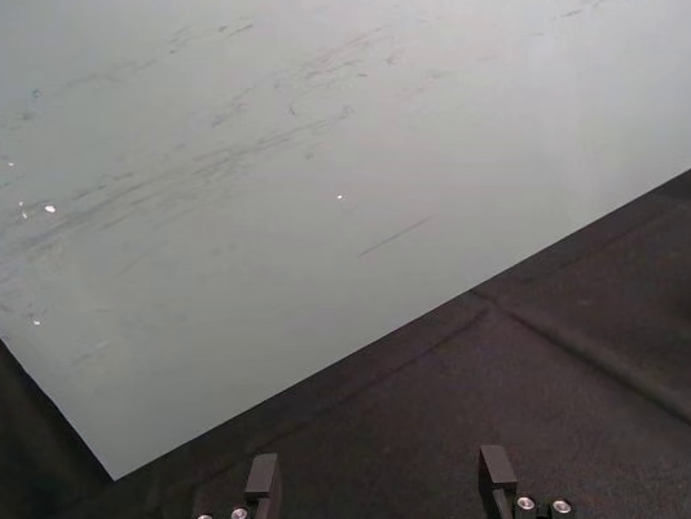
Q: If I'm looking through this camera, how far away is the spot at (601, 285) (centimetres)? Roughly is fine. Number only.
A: 48
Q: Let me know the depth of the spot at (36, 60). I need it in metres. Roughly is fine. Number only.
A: 0.59
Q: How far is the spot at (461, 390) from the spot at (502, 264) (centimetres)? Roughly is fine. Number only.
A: 33
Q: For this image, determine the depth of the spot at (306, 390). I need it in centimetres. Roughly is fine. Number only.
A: 56
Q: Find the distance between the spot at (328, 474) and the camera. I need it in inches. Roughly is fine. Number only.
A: 17
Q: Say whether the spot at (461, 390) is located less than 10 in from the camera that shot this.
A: no
